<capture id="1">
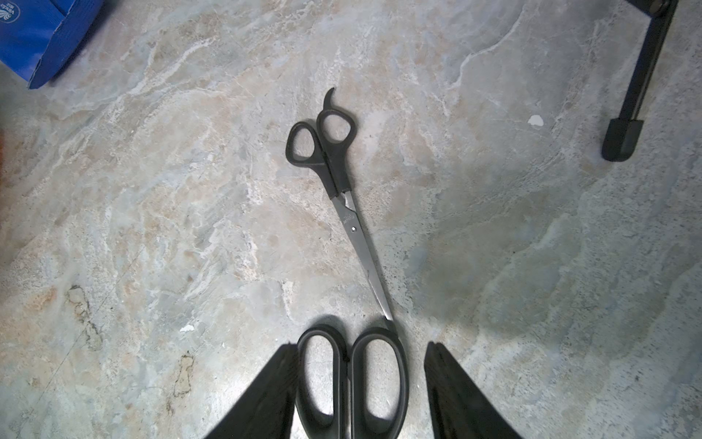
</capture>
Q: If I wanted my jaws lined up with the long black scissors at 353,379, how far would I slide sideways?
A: Left by 0.1 inches
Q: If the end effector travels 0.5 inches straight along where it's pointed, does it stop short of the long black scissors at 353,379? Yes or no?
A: Yes
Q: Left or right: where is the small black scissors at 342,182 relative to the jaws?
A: Left
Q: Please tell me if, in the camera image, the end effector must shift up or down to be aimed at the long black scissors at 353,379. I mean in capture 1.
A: Down
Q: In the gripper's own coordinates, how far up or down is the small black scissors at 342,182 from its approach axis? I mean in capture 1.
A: Up by 1.3 inches
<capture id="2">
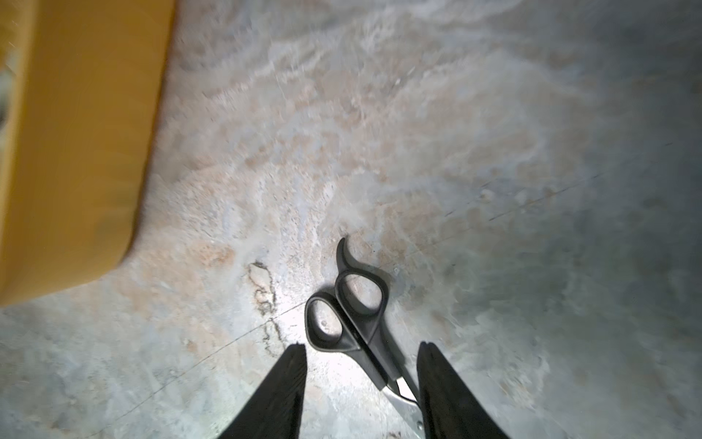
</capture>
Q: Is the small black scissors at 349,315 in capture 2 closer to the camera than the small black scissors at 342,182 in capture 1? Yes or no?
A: Yes
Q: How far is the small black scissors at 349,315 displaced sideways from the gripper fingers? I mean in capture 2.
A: Left by 0.2 inches
